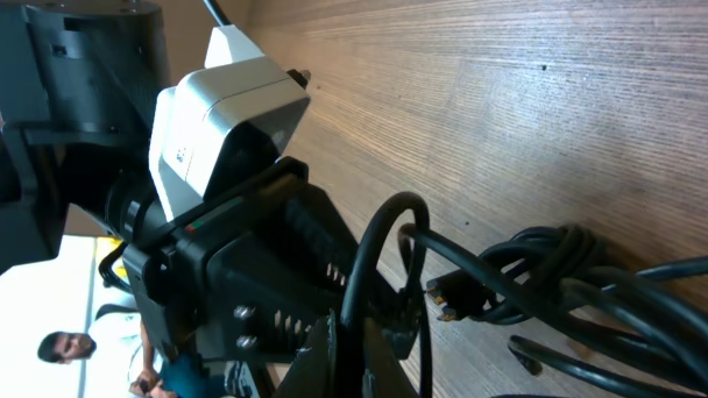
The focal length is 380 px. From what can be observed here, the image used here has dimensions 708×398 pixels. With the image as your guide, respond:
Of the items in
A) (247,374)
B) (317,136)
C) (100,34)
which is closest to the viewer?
(100,34)

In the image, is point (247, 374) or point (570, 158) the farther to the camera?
point (247, 374)

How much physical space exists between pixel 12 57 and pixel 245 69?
0.117 m

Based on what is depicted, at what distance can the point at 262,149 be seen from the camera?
142 millimetres

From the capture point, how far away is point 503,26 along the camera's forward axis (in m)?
0.261

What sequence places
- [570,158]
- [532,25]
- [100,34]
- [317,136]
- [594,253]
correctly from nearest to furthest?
[100,34], [594,253], [570,158], [532,25], [317,136]

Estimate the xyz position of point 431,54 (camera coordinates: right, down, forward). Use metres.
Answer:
(0.065, -0.122, 0.317)

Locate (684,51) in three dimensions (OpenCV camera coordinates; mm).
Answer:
(155, -69, 178)

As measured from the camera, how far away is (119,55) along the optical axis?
0.544ft

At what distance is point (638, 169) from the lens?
0.189 m

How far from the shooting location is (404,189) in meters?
0.329

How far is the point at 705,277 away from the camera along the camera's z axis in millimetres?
165

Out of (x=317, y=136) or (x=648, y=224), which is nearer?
(x=648, y=224)

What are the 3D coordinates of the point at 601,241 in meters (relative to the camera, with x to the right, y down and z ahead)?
(0.120, 0.021, 0.184)

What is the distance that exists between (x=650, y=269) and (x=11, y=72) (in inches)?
11.71

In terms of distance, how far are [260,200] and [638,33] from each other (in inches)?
8.23

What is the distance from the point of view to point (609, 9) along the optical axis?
20.6 centimetres

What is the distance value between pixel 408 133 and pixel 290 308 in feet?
0.739

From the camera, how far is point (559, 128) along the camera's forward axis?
8.79 inches

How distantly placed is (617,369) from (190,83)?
23.0 cm

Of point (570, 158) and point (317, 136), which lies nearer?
point (570, 158)

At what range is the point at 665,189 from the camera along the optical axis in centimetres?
17.9

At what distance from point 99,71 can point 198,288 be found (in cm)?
10.8
